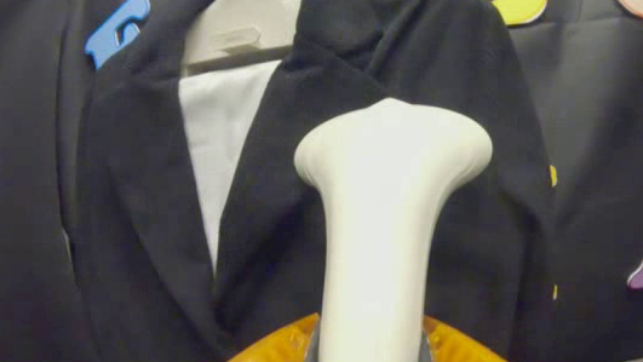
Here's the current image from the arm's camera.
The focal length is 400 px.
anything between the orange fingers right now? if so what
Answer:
a smooth white T-shaped tool
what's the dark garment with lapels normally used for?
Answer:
wearing over a shirt
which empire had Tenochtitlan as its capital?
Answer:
Tenochtitlan was the capital of the Aztec Empire.
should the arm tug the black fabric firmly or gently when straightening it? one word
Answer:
Gently
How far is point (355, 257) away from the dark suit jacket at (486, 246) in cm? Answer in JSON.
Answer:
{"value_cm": 13.9}
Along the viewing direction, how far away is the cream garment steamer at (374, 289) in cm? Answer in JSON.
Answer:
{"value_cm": 11.7}
